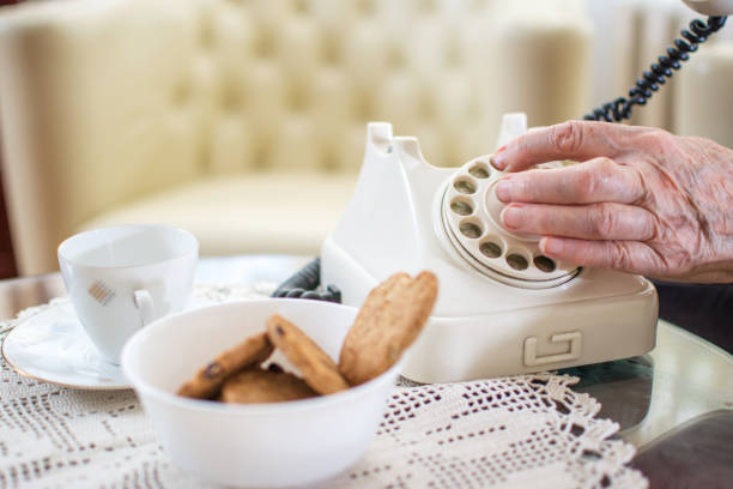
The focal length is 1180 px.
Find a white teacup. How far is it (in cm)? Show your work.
Position in the image: (127, 278)
Edge pixels: (74, 309), (195, 239)
Size in the image = √((195 − 74)² + (309 − 239)²) = 140 px
True size ≈ 7.8 cm
Distance = focal length × true size / size in the image = 1180 × 7.8 / 140 = 65.7 cm
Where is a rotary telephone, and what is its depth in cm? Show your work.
Position in the image: (485, 255)
Edge pixels: (277, 291), (647, 281)
Size in the image = √((647 − 277)² + (291 − 281)²) = 370 px
True size ≈ 21.2 cm
Distance = focal length × true size / size in the image = 1180 × 21.2 / 370 = 67.6 cm
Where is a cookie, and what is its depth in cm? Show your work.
Position in the image: (387, 325)
Edge pixels: (346, 380), (428, 272)
Size in the image = √((428 − 346)² + (380 − 272)²) = 136 px
True size ≈ 6.2 cm
Distance = focal length × true size / size in the image = 1180 × 6.2 / 136 = 53.8 cm
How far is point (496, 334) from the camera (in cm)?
64.8
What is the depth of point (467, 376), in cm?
64.9
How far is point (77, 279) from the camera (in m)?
0.644
